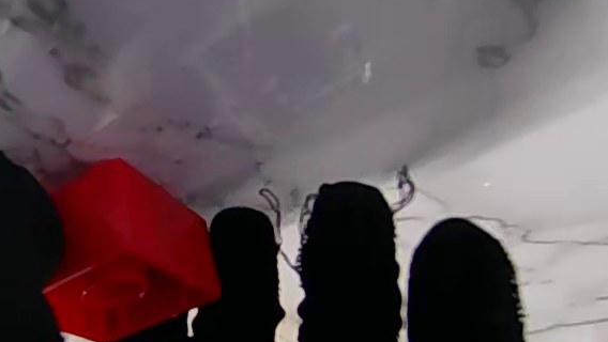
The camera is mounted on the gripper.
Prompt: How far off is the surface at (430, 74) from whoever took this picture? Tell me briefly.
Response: Close to 115 mm.

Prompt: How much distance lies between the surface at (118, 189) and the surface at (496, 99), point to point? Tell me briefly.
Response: Roughly 77 mm in a straight line.

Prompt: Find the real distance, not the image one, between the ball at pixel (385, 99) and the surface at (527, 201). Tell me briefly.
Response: I don't see any ball in this image.

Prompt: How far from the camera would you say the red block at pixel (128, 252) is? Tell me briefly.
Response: About 95 mm from the camera.

